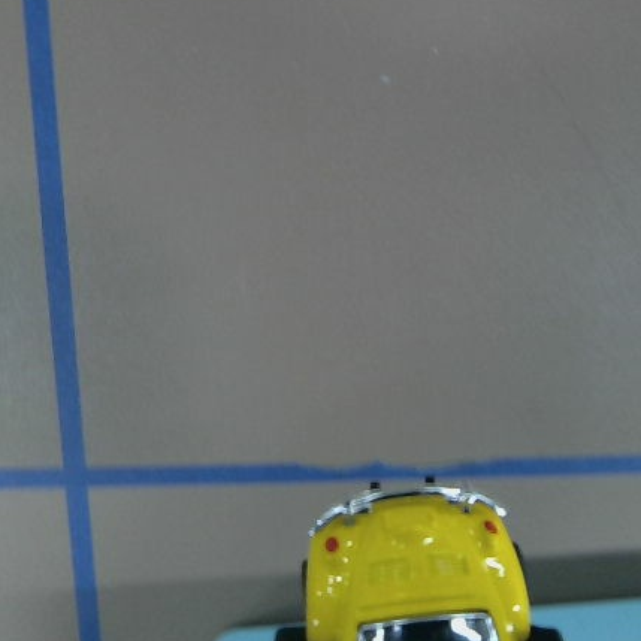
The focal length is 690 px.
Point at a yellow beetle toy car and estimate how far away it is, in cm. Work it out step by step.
Position in the image: (410, 568)
Endpoints: (305, 562), (519, 562)
Size in the image = 519 - 305 = 214 px
Physical size ≈ 4.3 cm
Distance from the camera = focal length · physical size / size in the image = 690 · 4.3 / 214 = 13.9 cm
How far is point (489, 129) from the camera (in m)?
0.302
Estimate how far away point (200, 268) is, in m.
0.305
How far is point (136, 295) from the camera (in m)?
0.306
